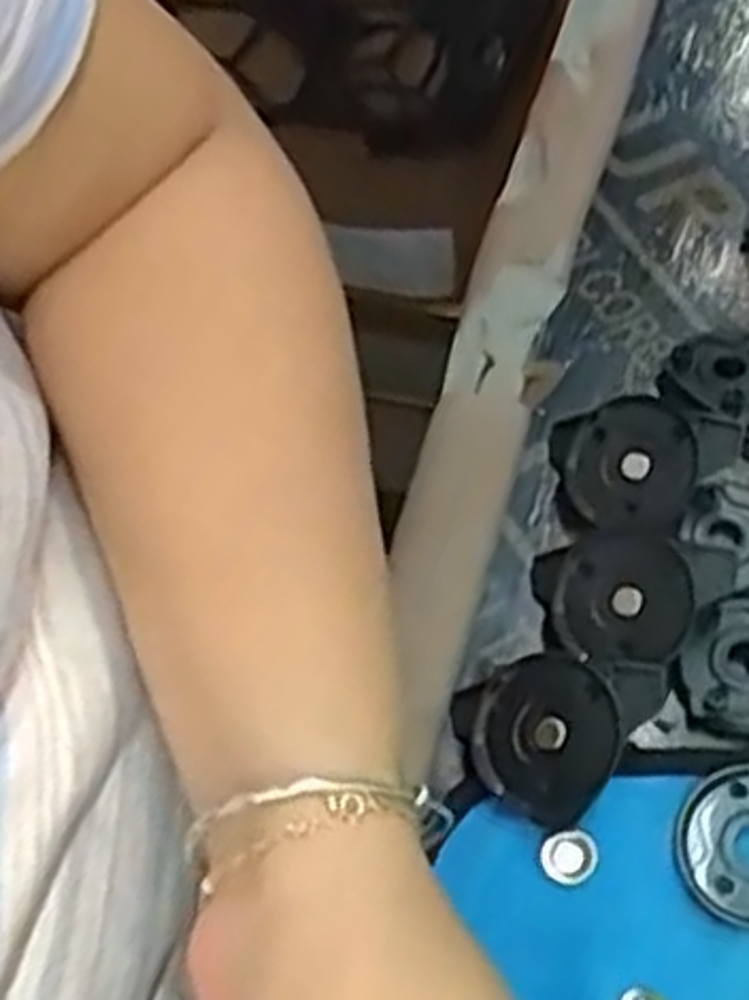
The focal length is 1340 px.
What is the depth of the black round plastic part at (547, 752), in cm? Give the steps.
Endpoints: (550, 653), (550, 831)
Actual span ≈ 4.9 cm
Apparent span = 831 - 653 = 178 px
Distance = focal length * actual span / apparent span = 1340 * 4.9 / 178 = 36.9 cm
